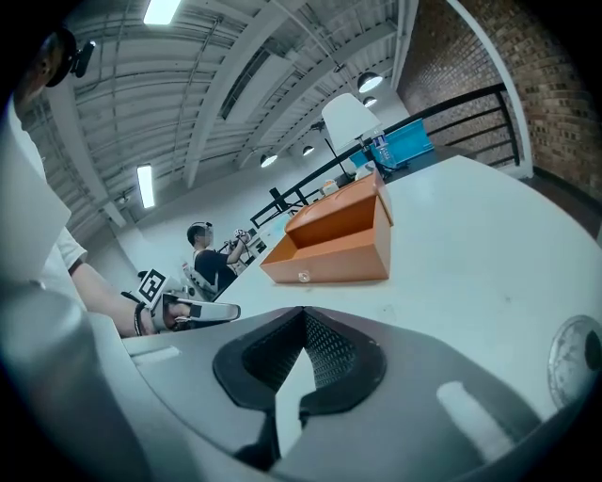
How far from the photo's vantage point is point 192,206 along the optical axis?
3.287m

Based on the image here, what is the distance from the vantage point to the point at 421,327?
3.53 inches

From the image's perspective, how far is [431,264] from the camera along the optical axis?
131mm

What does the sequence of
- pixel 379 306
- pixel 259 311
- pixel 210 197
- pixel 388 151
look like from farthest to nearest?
1. pixel 210 197
2. pixel 388 151
3. pixel 259 311
4. pixel 379 306

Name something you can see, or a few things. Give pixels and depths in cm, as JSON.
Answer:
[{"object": "small knob", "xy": [303, 276], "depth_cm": 22.6}]

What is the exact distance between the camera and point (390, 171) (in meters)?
0.531

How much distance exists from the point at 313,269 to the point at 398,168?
60.0 cm

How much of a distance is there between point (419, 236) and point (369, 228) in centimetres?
9.8

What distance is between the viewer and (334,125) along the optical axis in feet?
1.557

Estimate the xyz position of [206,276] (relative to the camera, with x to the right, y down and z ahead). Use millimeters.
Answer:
(-899, 356, 1166)

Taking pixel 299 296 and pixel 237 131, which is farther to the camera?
pixel 237 131

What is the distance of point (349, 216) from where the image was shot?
0.266 m

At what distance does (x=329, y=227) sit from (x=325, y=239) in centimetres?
3.6

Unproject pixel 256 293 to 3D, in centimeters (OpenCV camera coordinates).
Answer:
(-11.3, 13.6, 33.0)

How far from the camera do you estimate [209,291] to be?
3.750 feet

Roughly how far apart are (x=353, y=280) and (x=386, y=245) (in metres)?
0.066

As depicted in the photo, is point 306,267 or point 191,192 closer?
point 306,267

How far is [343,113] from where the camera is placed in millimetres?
414
